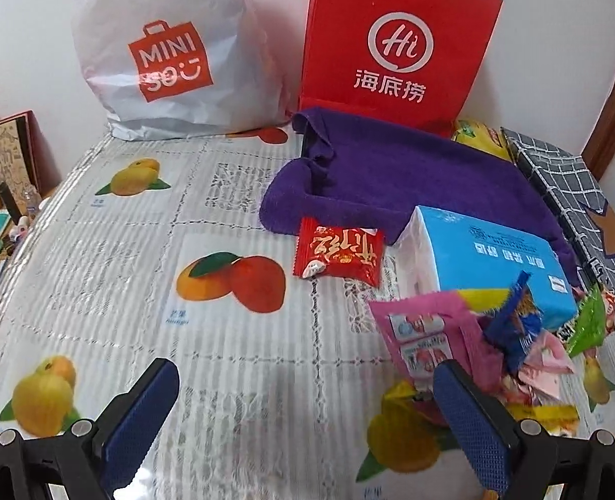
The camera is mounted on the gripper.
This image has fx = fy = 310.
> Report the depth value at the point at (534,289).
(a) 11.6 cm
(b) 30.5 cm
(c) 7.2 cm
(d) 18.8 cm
(d)
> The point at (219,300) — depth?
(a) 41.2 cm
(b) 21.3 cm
(b)
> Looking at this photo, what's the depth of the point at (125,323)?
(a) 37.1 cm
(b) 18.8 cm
(b)
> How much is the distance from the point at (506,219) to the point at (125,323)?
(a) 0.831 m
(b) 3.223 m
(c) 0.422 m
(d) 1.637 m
(c)
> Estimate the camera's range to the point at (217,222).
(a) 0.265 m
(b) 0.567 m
(a)
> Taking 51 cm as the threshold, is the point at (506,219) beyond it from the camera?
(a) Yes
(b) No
(b)
